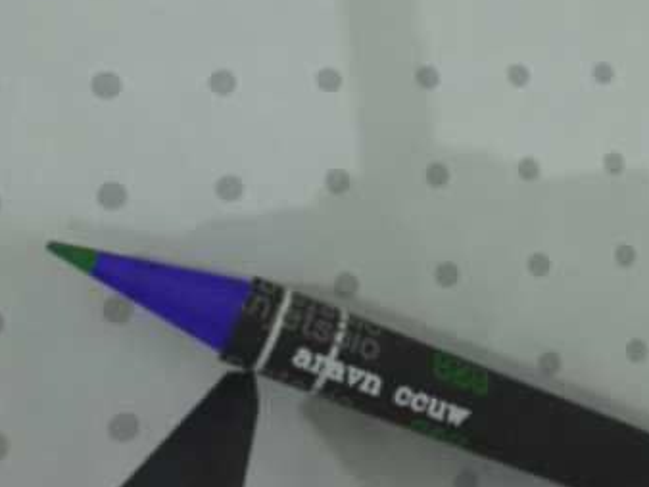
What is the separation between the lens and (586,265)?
0.454 ft

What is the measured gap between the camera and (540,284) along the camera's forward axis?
137 mm

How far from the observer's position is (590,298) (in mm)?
138

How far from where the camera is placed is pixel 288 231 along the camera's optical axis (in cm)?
13.2

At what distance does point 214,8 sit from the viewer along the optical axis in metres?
0.131

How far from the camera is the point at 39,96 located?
12.8 cm

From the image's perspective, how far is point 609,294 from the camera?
0.139 m

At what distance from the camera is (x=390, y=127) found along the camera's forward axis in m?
0.135

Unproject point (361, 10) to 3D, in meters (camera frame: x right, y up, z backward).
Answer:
(0.008, 0.048, -0.135)

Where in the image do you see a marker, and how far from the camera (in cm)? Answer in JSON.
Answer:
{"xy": [425, 390], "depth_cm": 11.8}
